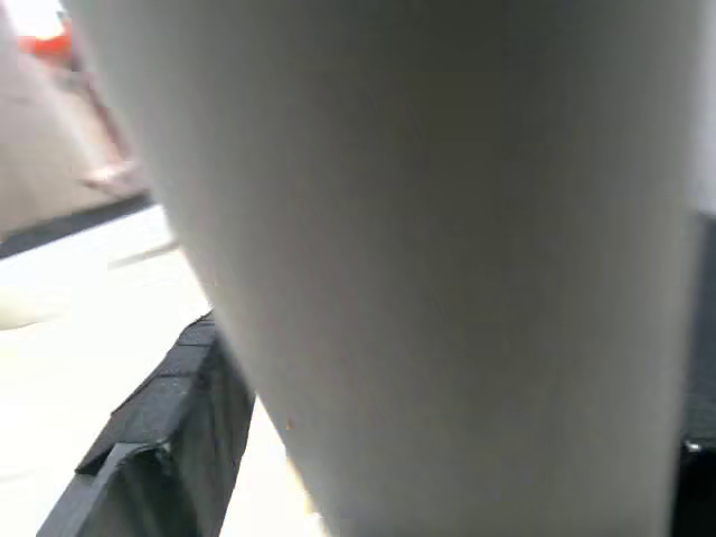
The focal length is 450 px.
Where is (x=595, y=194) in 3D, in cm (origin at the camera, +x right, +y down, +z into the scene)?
(2.3, -0.7, 4.4)

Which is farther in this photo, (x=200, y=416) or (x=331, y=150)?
(x=200, y=416)

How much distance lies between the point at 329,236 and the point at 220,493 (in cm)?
4.9

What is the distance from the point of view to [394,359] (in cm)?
4.8

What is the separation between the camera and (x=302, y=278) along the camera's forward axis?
47 mm

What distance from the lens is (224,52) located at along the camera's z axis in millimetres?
38

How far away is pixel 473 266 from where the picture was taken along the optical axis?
0.142 ft

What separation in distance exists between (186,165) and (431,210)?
0.027m

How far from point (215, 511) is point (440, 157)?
0.060 metres

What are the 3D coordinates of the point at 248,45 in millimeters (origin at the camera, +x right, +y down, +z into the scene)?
(-9, -18, 37)

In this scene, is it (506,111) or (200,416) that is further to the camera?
(200,416)

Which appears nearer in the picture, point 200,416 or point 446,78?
point 446,78

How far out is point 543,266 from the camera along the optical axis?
45 millimetres

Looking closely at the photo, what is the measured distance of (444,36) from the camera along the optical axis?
35mm

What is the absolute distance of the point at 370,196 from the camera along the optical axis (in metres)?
0.041

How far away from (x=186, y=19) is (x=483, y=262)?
0.116 ft

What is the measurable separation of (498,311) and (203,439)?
4.6 cm

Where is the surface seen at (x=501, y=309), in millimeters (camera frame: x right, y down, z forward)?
(14, 5, 45)

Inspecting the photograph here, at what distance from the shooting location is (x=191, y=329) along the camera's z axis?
0.266 ft

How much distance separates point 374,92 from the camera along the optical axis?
37 mm

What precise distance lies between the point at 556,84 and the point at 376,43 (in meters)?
0.016
